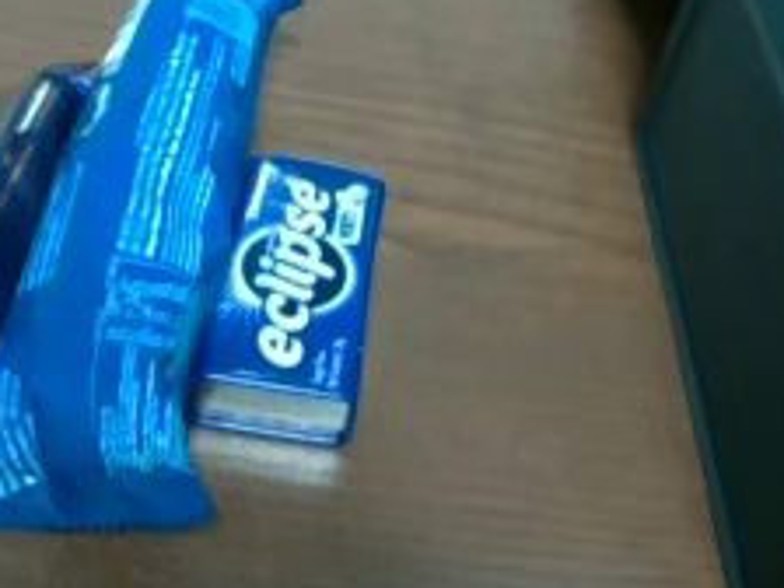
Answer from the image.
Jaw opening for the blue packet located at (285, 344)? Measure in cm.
3.5
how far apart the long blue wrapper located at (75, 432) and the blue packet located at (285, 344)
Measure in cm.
5.5
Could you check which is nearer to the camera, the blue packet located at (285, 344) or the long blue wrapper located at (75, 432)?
long blue wrapper
